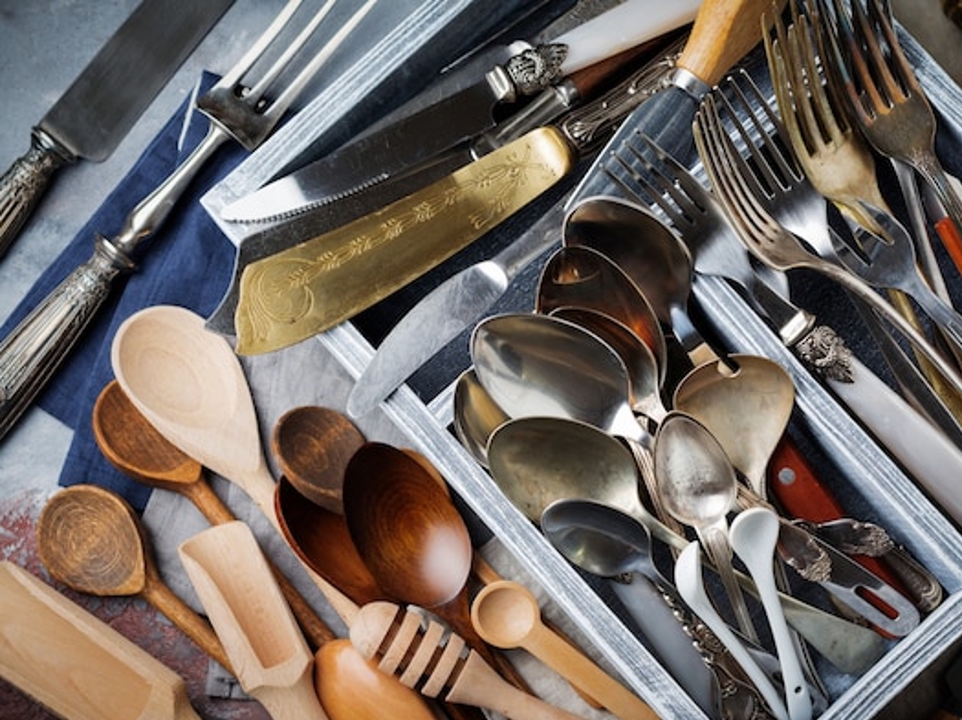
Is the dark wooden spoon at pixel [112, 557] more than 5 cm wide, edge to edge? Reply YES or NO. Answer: NO.
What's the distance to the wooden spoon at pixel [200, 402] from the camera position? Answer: 64.2 cm.
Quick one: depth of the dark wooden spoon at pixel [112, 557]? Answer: 63.9 cm.
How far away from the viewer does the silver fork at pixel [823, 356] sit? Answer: 56.4 cm.
